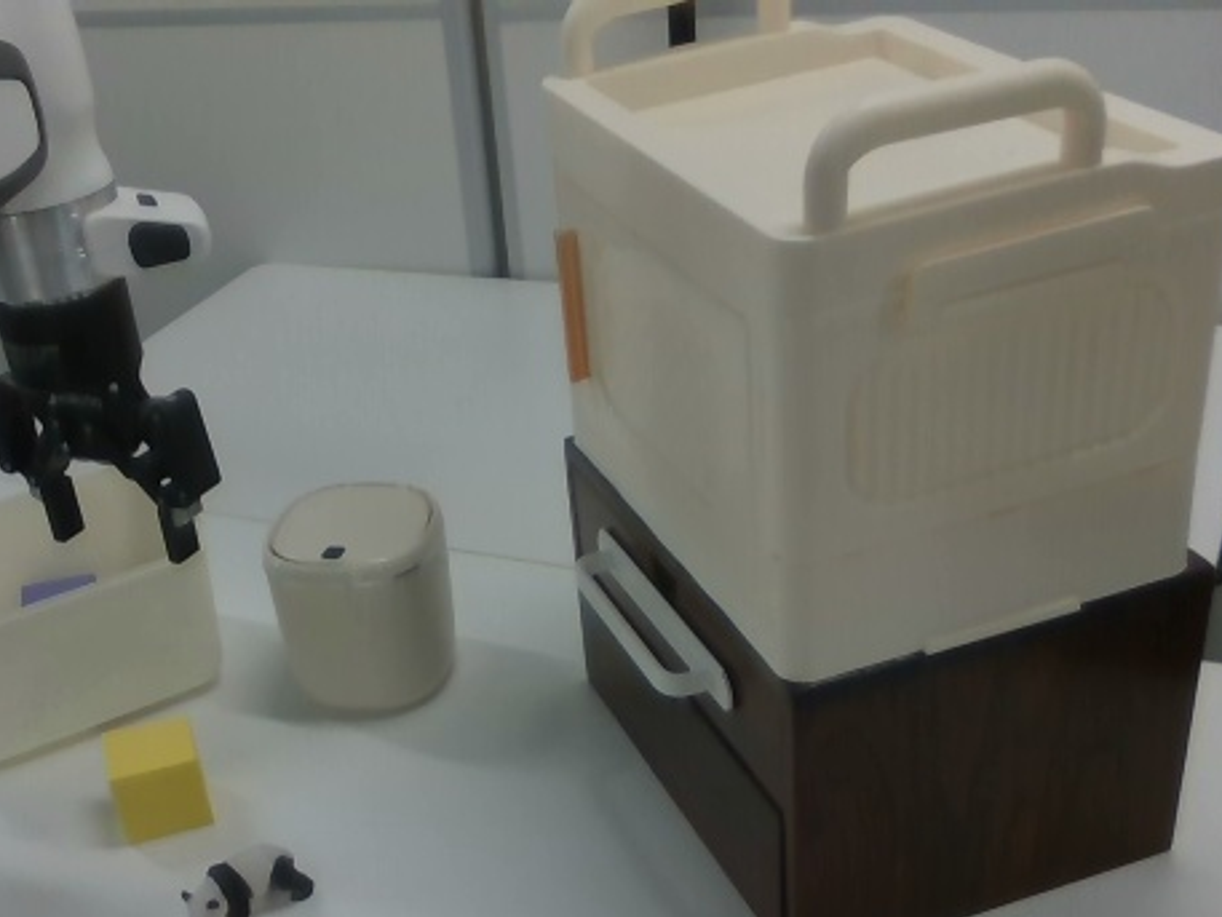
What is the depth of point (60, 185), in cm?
83.6
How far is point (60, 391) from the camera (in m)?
0.892
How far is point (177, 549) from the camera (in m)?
0.948
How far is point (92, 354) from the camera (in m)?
0.886
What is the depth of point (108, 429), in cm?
92.1
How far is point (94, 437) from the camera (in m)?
0.918
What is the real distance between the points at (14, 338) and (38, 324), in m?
0.021
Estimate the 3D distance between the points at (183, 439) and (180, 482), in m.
0.024
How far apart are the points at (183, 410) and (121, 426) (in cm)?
3.9
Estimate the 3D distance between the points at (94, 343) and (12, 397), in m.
0.101
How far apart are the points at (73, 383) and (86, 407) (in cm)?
3.3
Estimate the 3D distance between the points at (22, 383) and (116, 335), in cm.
5.9
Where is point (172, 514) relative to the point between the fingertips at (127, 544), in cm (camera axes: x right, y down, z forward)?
3.5, -1.4, -4.6
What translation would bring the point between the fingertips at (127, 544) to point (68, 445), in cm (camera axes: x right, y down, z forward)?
-2.7, -5.5, -3.7
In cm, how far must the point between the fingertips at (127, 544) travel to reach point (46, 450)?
7.5
